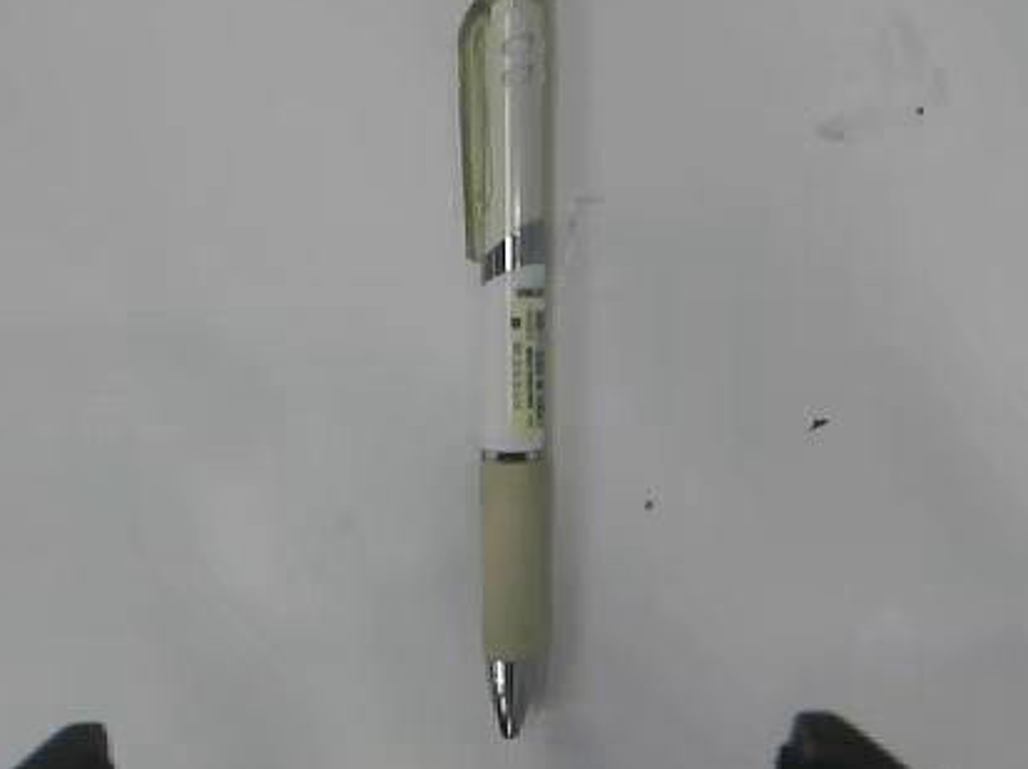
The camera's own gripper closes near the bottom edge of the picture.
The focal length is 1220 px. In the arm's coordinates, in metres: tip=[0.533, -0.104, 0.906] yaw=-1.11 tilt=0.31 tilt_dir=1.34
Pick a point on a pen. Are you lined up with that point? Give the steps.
Pen: pixel (504, 46)
Going straight down, the gripper lands at: (575, 492)
Error right in the image ≈ -0.014 m
Error up in the image ≈ 0.080 m
Image right, in the arm's axes = (cos(yaw), sin(yaw)) = (cos(-1.11), sin(-1.11)) = (0.445, -0.896)
Image up, in the arm's axes = (-sin(yaw), cos(yaw)) = (0.896, 0.445)
Move = error right × image right + error up × image up = -0.014 × (0.445, -0.896) + 0.080 × (0.896, 0.445) = (0.065, 0.048) m
New position = tip + move = (0.533, -0.104) + (0.065, 0.048) = (0.598, -0.056) m
Length of the move = √(0.065² + 0.048²) = 0.081 m
Lined up (within 0.02 m)? 0.081 ≥ 0.02, so no
